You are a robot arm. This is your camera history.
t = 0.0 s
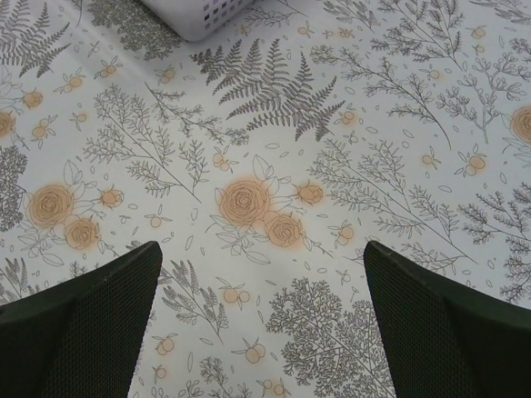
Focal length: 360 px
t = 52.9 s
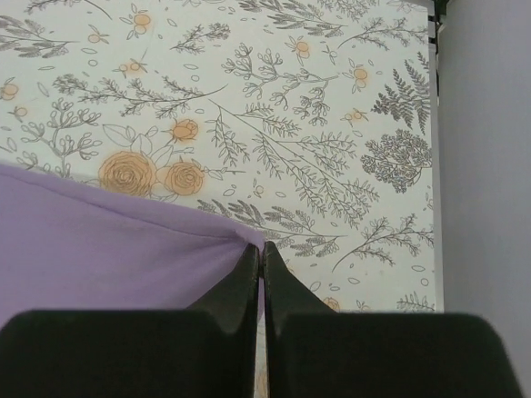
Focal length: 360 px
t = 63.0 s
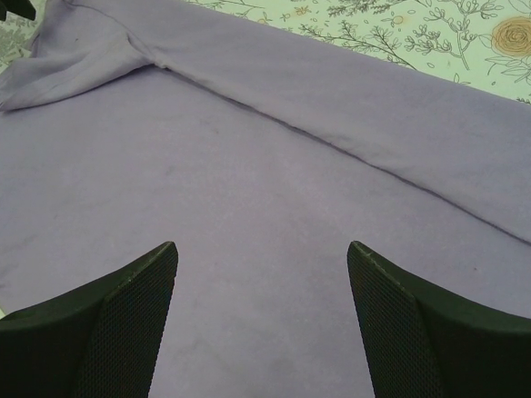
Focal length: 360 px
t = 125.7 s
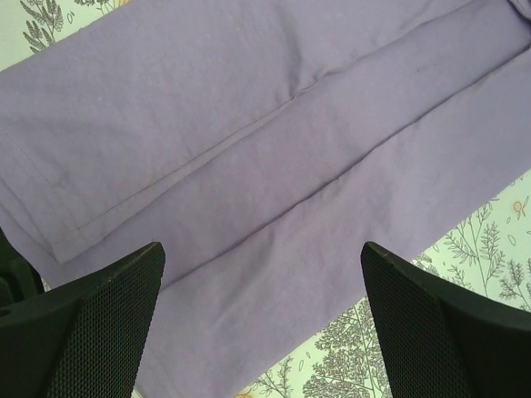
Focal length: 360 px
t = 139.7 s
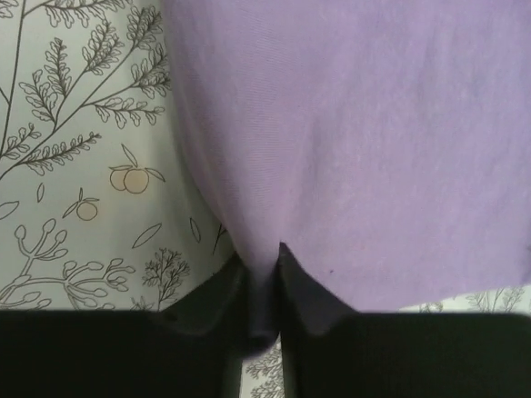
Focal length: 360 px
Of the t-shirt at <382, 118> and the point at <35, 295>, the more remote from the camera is the t-shirt at <382, 118>.
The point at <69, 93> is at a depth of 5 in.
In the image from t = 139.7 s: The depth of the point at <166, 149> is 5 in.
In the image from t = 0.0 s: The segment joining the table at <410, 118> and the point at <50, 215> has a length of 13 in.
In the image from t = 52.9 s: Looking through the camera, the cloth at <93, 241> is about 9 in away.
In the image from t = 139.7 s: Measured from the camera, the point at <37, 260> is 5 in away.
